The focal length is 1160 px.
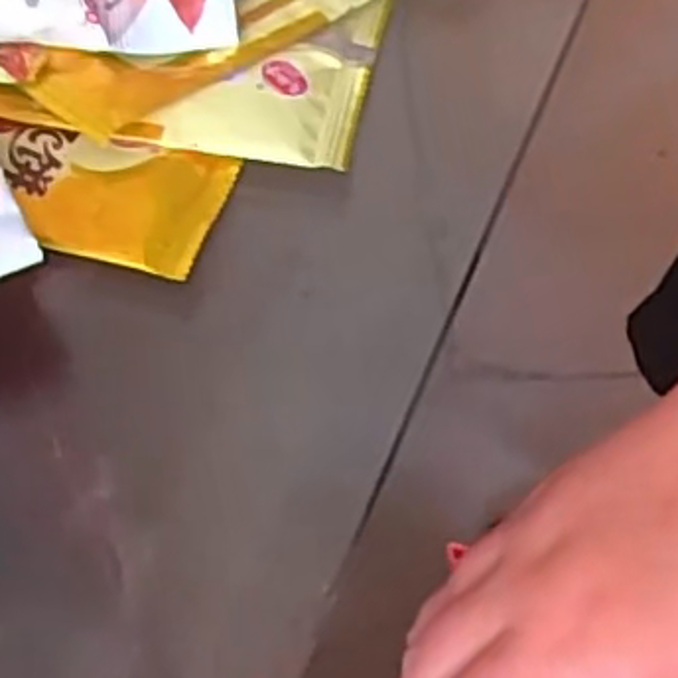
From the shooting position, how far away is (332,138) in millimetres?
364

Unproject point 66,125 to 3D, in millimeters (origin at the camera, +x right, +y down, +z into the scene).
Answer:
(-87, -68, 361)

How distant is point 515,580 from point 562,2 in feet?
2.18

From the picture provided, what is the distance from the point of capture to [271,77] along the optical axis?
1.224 feet

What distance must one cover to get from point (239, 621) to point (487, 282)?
33.1cm

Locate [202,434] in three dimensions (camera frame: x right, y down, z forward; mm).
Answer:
(-96, 66, 813)

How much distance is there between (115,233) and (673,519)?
0.17m

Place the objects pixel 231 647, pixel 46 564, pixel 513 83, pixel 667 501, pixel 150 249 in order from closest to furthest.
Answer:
pixel 667 501 → pixel 150 249 → pixel 46 564 → pixel 231 647 → pixel 513 83

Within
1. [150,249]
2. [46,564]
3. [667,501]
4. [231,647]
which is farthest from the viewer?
[231,647]

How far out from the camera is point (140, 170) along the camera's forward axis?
358 millimetres

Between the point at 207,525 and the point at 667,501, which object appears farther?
the point at 207,525

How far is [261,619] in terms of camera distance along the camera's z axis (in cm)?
78.6

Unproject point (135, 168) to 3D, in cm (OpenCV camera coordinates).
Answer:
(-6.4, -5.4, 35.9)

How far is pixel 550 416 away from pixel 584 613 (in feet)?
1.99

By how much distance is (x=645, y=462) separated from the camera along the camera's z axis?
299 millimetres

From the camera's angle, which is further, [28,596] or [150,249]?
[28,596]

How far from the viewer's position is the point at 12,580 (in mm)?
603

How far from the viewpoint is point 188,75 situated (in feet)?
1.22

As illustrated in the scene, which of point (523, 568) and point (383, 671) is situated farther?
point (383, 671)

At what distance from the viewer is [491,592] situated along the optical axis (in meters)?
0.30

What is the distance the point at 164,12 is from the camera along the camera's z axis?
37.6 cm

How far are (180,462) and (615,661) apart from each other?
562 mm

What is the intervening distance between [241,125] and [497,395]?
1.833 ft
